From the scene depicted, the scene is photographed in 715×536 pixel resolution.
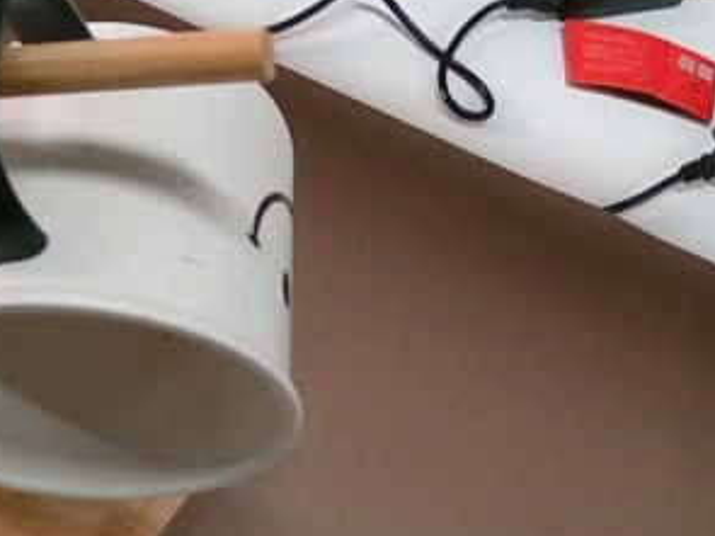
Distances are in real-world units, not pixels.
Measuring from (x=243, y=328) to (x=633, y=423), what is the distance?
0.382 m

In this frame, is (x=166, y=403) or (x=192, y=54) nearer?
(x=192, y=54)

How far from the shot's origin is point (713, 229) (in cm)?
61.2

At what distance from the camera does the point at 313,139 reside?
564mm

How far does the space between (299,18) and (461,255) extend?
0.195 meters

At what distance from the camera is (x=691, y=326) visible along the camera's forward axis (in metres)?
0.560

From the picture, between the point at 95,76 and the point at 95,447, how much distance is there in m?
0.121

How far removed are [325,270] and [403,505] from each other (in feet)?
0.441

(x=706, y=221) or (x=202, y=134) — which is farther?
(x=706, y=221)

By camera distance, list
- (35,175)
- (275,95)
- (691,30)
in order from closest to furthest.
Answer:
(35,175)
(275,95)
(691,30)

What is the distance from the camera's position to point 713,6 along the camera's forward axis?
27.94 inches

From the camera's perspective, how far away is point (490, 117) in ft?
2.008

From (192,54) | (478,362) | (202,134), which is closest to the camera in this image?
(192,54)

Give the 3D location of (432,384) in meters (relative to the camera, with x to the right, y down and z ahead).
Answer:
(0.041, 0.062, 0.510)

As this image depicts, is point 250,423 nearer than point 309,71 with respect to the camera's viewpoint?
Yes

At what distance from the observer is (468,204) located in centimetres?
56.6

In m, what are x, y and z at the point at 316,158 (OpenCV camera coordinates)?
(-0.024, -0.065, 0.558)

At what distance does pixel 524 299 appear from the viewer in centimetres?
54.5

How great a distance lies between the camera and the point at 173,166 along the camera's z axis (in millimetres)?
202

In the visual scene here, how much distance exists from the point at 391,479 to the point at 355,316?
0.090 m

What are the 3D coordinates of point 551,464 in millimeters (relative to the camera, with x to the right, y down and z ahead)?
(103, 104, 502)

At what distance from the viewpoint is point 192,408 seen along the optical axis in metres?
0.243

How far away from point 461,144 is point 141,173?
42.1 cm
